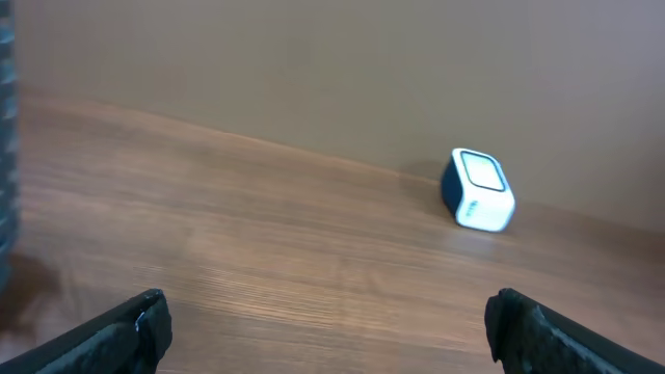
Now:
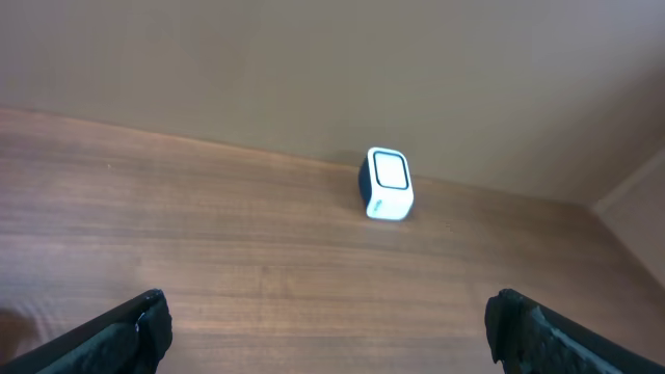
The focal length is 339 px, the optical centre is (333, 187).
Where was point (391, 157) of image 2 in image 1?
[480, 158]
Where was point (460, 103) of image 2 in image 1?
[555, 103]
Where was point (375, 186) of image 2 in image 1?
[467, 185]
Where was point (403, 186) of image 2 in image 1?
[500, 188]
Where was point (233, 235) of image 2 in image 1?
[303, 222]
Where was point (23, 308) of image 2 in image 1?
[50, 259]
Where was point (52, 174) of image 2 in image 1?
[111, 147]
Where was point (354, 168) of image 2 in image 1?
[432, 180]
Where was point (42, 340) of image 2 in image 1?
[61, 299]
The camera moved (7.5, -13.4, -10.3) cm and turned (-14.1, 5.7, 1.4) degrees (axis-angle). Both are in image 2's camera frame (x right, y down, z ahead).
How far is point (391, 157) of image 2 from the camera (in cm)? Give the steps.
Match in image 1: (480, 158)
Lens distortion: small
Corrected for the turn = (480, 158) rotated by (14.1, -5.7, -1.4) degrees = (446, 70)
Disparity in y = 70 - 157 = -87 px
Pixels from centre = 70 - 187 = -117 px
Depth = (focal length × move down - pixels from centre × move ahead) / disparity = (339 × (-13.4) - (-117) × (-10.3)) / (-87) = (-4542.6 - 1205.1) / (-87) = -5747.7 / (-87) = 66.1 cm
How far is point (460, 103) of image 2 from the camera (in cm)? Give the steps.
Match in image 1: (555, 103)
Lens distortion: small
Corrected for the turn = (555, 103) rotated by (14.1, -5.7, -1.4) degrees = (525, 10)
Disparity in y = 10 - 103 = -93 px
Pixels from centre = 10 - 187 = -177 px
Depth = (focal length × move down - pixels from centre × move ahead) / disparity = (339 × (-13.4) - (-177) × (-10.3)) / (-93) = (-4542.6 - 1823.1) / (-93) = -6365.7 / (-93) = 68.4 cm
